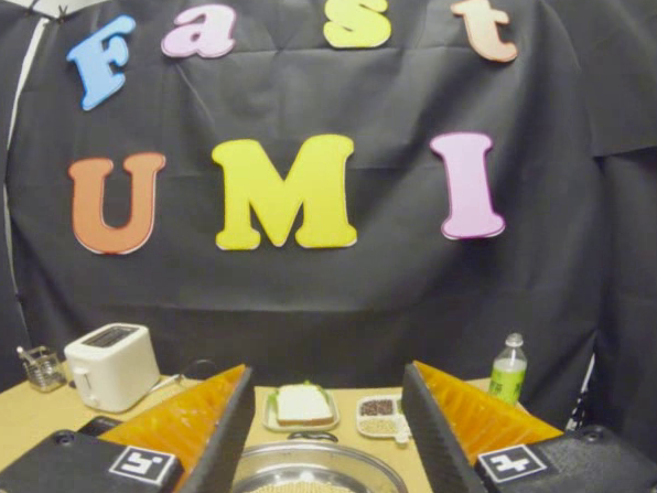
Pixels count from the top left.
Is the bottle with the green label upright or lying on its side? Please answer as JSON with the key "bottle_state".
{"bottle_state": "upright"}
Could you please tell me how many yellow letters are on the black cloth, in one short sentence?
There are two yellow letters.
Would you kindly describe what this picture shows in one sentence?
Two orange and black gripper fingers reach over a table holding a white toaster, a sandwich on a plate, a divided dish, a metal bowl and a bottle, in front of a black cloth with colourful letters spelling "Fast UMI".
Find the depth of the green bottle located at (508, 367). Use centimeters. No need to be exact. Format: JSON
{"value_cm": 51}
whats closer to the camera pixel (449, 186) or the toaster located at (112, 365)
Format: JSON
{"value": "toaster located at (112, 365)"}
